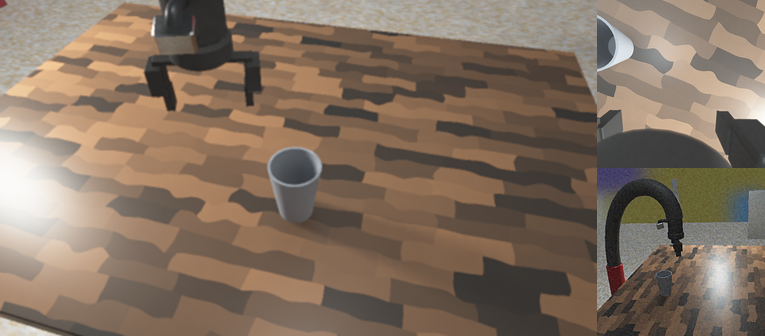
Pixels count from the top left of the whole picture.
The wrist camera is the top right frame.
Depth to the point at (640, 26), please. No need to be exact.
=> It's about 242 mm away.
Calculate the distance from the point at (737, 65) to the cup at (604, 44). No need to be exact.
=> 251 mm or so.
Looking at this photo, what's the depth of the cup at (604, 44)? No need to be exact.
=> That's 232 mm.
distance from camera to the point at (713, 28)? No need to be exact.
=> 247 mm from the camera.
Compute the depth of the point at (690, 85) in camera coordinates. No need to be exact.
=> I'd estimate 270 mm.
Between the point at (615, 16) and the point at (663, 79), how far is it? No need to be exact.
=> Around 143 mm, point to point.
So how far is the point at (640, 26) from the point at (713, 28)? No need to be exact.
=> I'd say 134 mm.
